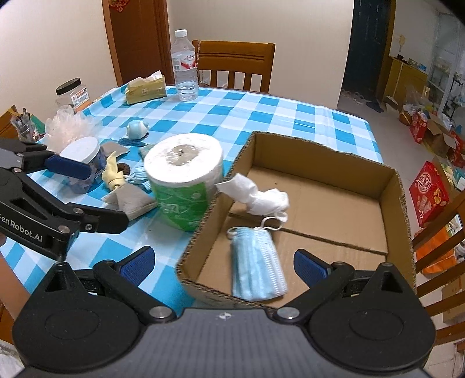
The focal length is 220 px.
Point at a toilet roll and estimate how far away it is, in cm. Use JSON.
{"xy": [184, 180], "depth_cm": 23.5}
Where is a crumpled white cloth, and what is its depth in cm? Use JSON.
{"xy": [258, 197], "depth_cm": 25.4}
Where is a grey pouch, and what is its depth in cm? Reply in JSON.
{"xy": [129, 200], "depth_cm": 31.4}
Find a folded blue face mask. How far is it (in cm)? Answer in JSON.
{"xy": [258, 267], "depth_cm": 22.4}
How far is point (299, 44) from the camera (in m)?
1.517
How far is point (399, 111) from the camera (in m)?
2.424
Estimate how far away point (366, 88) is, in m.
2.832
